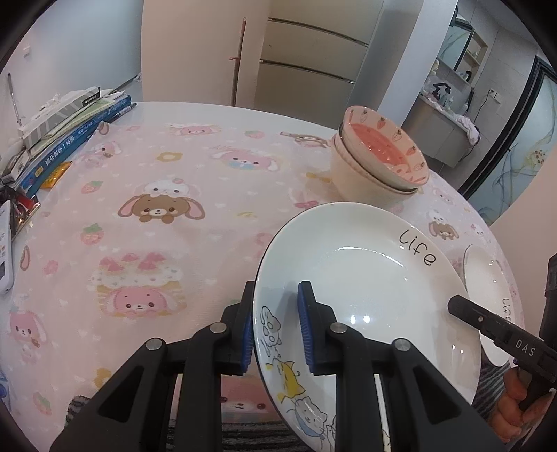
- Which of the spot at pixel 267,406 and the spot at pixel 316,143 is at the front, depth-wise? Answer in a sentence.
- Comparing how far the spot at pixel 267,406 and the spot at pixel 316,143 are from the camera, the nearer is the spot at pixel 267,406.
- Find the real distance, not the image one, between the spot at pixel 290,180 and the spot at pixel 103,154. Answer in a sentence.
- Measured point to point, the spot at pixel 290,180 and the spot at pixel 103,154 are 11.1 inches apart.
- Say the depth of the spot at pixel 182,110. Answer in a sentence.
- Seen from the camera, the spot at pixel 182,110 lies at a depth of 13.0 inches.
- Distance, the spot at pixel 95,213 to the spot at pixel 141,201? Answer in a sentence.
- The distance of the spot at pixel 95,213 from the spot at pixel 141,201 is about 2.4 inches.
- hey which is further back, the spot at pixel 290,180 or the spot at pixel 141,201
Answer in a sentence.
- Of the spot at pixel 290,180 and the spot at pixel 141,201, the more remote from the camera is the spot at pixel 290,180.
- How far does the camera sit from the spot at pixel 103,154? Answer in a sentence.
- Seen from the camera, the spot at pixel 103,154 lies at a depth of 8.8 inches.
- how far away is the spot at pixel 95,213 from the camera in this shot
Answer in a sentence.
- In this image, the depth of the spot at pixel 95,213 is roughly 6.8 inches.
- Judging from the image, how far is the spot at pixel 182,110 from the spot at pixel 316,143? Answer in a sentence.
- A straight line from the spot at pixel 182,110 to the spot at pixel 316,143 would be 10.1 inches long.
